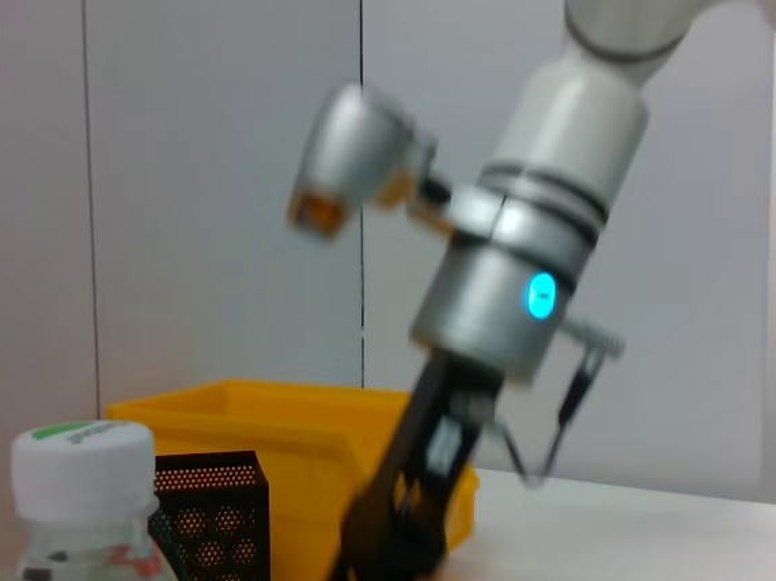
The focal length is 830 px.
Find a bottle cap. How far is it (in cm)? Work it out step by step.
Location: (79, 474)
Opposite edges: (13, 477), (154, 468)
Span in pixels = sqrt((154 - 13)**2 + (477 - 468)**2) = 141 px
True span ~ 3.1 cm
Depth = focal length * true span / span in pixels = 830 * 3.1 / 141 = 18.2 cm
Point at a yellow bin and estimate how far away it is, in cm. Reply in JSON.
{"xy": [318, 440], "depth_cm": 48.1}
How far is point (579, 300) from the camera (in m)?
0.823
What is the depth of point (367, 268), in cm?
92.0
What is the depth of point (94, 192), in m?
0.574
